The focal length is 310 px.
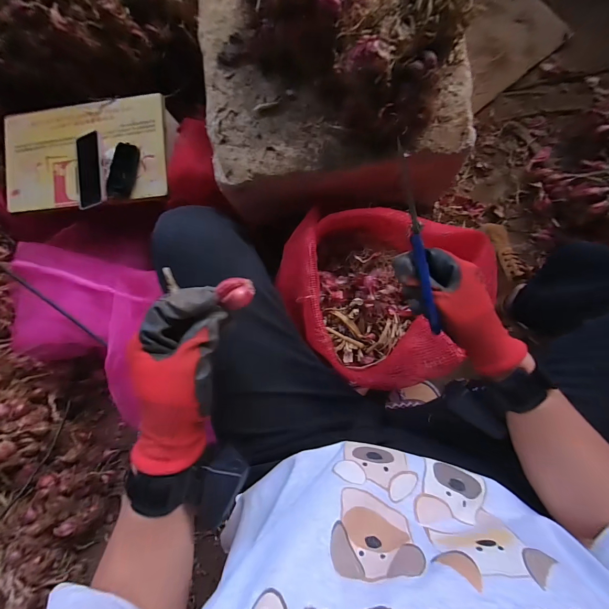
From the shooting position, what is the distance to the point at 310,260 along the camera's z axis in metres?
0.503

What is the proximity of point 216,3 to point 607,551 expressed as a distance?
900mm

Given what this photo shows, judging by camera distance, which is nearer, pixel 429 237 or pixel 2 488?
pixel 429 237

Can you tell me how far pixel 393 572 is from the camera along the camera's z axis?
20.2cm

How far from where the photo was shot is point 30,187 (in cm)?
74.9

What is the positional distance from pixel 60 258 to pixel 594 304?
1072 millimetres

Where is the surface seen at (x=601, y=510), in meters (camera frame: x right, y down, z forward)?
(0.268, 0.186, 0.279)

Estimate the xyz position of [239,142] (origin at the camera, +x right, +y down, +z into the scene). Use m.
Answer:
(-0.117, -0.290, 0.552)

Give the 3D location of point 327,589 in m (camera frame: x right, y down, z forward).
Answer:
(0.014, 0.177, 0.191)

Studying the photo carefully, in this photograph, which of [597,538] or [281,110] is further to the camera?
[281,110]

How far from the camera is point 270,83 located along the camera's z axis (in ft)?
1.769

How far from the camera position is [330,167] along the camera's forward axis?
52.9 cm

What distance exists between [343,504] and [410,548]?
0.054 m

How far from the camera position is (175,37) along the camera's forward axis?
2.523 ft

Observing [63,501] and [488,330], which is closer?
[488,330]

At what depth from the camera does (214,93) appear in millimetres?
558

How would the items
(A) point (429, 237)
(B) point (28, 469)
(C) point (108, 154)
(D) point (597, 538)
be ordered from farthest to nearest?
(B) point (28, 469) > (C) point (108, 154) > (A) point (429, 237) > (D) point (597, 538)

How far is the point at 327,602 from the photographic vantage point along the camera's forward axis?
0.601 ft

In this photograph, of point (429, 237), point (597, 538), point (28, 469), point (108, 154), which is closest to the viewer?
point (597, 538)

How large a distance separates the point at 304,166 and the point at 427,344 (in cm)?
36.0

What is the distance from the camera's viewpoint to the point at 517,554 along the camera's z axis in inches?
8.21

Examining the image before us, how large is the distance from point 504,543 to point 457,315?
0.187m

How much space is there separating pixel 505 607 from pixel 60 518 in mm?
1004
